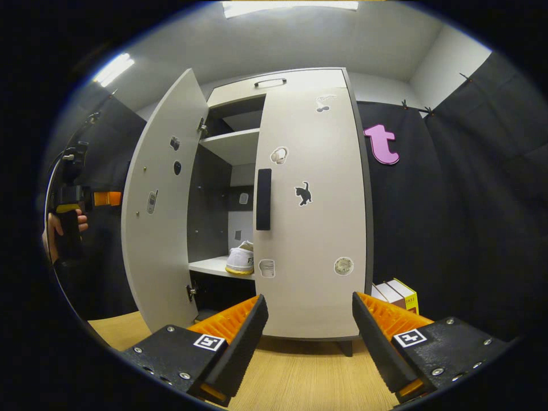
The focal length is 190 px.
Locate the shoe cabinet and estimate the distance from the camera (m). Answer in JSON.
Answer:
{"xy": [276, 88], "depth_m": 0.492}

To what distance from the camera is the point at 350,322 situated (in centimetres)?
32.6

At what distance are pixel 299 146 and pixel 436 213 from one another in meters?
0.791

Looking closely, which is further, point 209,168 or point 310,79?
point 209,168

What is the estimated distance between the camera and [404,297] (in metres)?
0.324

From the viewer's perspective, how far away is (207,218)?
62.2 centimetres

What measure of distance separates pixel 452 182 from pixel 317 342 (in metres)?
1.029

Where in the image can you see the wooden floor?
(293, 383)

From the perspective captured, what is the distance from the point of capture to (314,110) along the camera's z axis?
42.8 centimetres

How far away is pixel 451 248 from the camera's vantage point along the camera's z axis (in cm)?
55.1

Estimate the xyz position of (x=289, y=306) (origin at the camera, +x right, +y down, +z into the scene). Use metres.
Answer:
(0.026, 0.269, 0.370)

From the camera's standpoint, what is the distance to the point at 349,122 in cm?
39.6

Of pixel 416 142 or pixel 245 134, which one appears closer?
pixel 245 134

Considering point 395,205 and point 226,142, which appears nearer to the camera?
point 226,142

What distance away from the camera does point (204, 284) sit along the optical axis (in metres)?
0.537

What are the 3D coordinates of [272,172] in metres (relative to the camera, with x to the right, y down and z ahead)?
(-0.005, -0.087, 0.422)

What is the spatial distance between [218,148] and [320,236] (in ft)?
1.632

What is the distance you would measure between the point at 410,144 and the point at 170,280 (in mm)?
1240

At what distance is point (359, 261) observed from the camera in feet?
1.131
